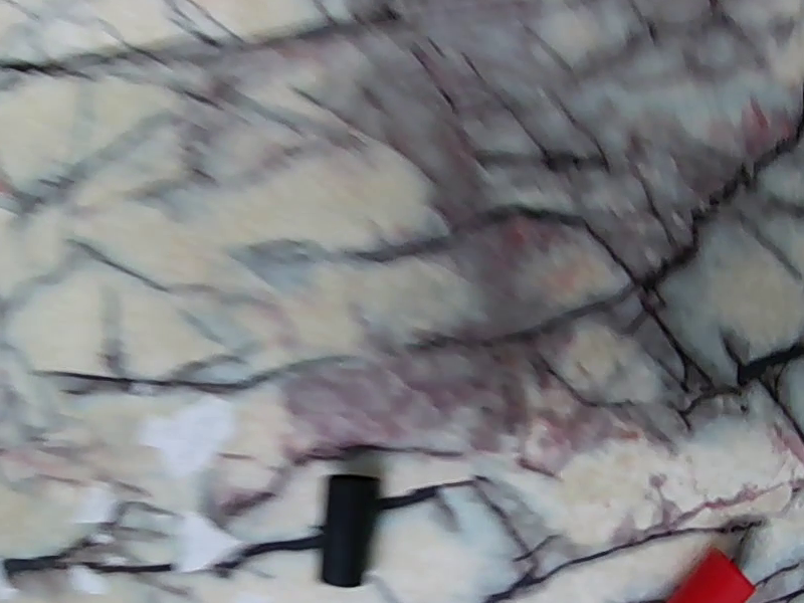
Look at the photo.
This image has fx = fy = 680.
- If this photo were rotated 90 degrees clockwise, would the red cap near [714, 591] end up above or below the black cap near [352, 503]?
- below
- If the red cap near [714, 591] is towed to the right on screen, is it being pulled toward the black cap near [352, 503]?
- no
